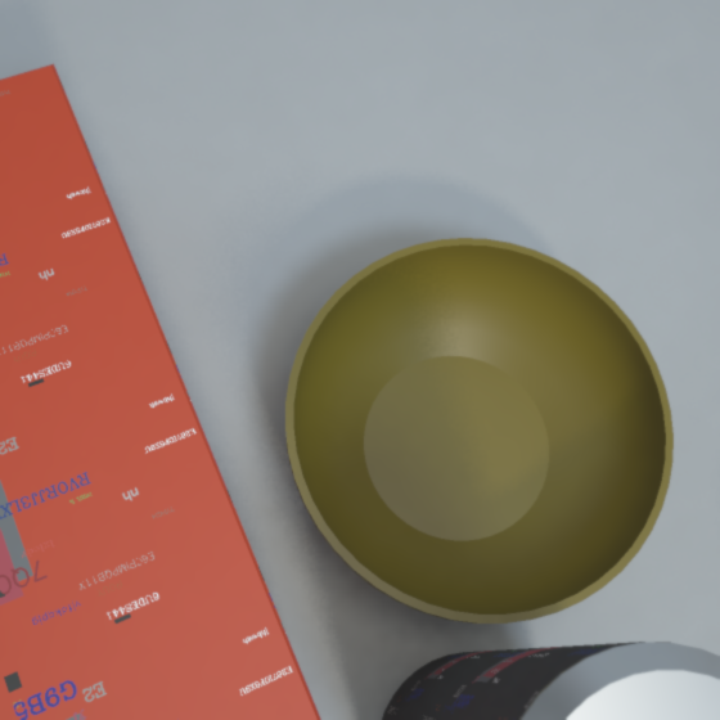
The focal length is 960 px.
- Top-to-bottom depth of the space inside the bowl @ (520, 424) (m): 0.032 meters
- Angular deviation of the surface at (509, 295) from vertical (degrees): 34°
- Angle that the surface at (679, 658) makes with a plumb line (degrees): 45°
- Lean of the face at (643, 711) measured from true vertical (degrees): 90°
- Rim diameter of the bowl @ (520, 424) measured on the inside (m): 0.100 meters
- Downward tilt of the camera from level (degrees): 71°
